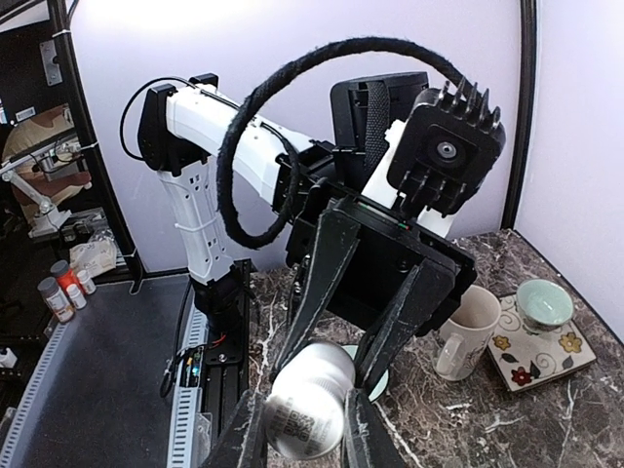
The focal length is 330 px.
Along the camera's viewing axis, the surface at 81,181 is 1030 millimetres out.
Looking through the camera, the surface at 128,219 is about 709 millimetres away.
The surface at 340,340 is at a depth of 572 millimetres.
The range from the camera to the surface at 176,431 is 435 millimetres.
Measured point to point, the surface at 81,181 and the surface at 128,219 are 539 millimetres apart.
